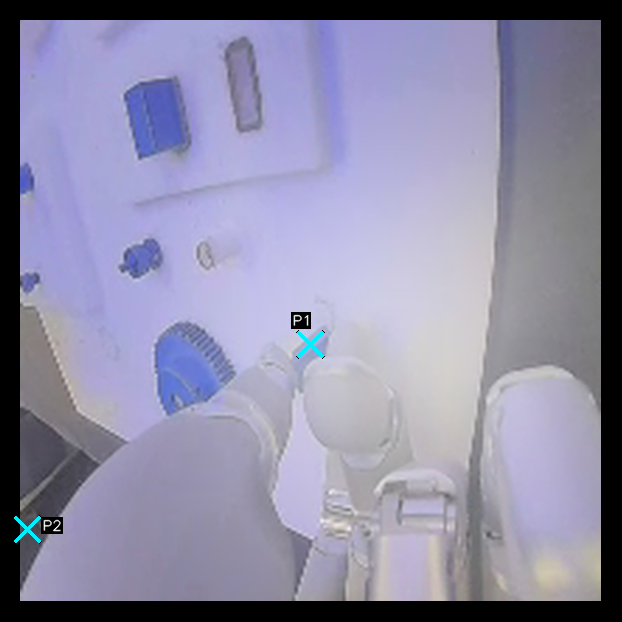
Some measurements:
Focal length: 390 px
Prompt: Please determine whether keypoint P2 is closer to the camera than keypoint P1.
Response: no

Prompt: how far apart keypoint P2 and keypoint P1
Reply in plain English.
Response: ~138.0 centimetres

